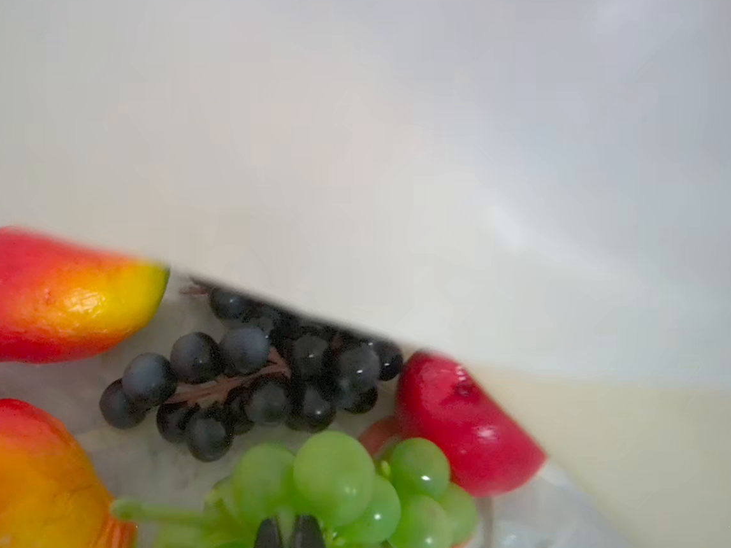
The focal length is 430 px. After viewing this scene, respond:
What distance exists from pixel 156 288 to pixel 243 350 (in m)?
0.05

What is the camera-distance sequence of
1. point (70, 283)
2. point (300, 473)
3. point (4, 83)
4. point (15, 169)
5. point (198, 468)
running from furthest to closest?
point (4, 83) > point (15, 169) > point (198, 468) > point (70, 283) > point (300, 473)

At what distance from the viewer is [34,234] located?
0.442 ft

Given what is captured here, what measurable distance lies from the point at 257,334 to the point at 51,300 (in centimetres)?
7.2

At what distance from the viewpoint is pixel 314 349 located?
6.12 inches

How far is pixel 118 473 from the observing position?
143mm

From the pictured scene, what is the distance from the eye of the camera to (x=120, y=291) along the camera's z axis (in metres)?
0.14

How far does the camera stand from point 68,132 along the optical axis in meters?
0.21

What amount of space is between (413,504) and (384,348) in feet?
0.18

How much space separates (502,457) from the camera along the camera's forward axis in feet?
0.53

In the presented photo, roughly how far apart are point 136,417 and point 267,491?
78 millimetres

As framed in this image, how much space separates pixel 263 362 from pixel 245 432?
3.3cm

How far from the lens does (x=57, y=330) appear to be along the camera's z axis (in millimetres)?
131

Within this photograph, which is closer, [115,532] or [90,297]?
[115,532]

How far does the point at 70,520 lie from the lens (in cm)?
10.5

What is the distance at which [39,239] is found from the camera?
13.4 cm

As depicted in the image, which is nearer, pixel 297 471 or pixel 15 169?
pixel 297 471

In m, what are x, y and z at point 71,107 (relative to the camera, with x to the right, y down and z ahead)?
(-0.165, -0.088, 0.218)

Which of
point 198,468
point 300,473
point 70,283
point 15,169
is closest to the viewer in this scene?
point 300,473

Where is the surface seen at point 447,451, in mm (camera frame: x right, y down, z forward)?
(27, 60, 160)

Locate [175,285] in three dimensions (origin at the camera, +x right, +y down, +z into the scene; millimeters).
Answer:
(-90, 5, 187)

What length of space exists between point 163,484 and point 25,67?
0.754ft

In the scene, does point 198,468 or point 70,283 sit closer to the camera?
point 70,283
